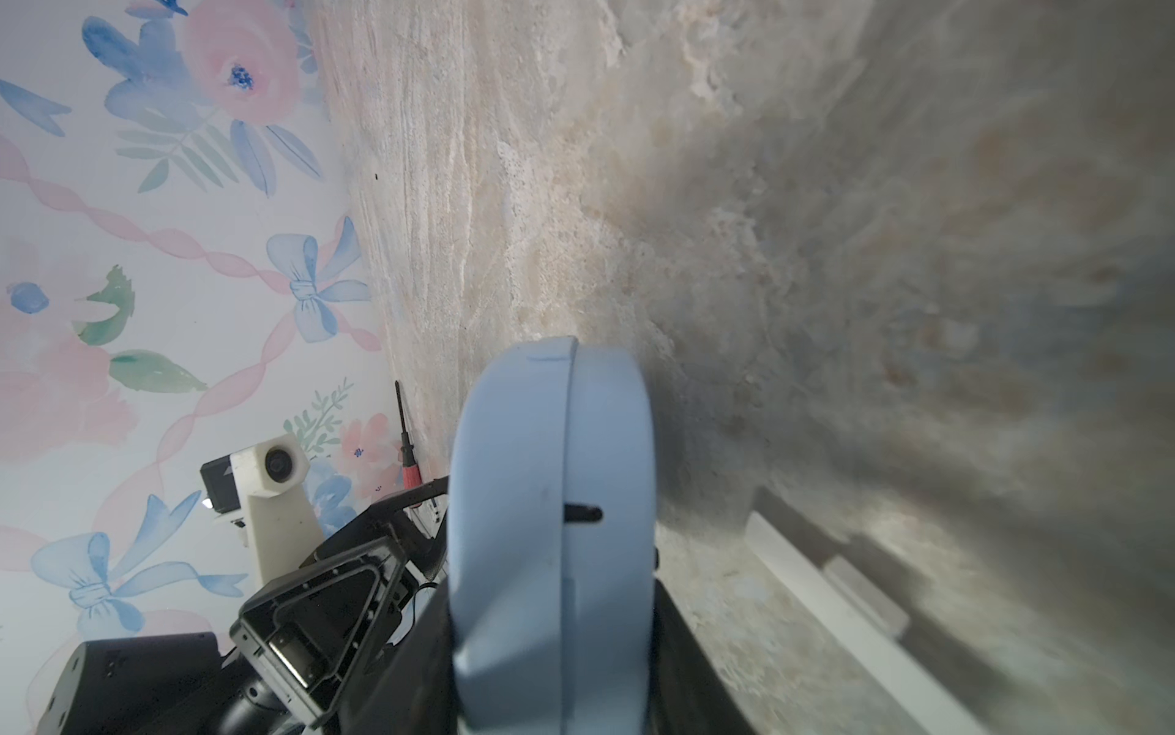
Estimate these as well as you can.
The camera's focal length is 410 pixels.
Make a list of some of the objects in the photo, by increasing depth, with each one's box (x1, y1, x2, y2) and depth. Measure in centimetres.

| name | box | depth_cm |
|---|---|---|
| white plastic bar | [745, 512, 986, 735] | 9.6 |
| red screwdriver | [395, 380, 422, 490] | 55.4 |

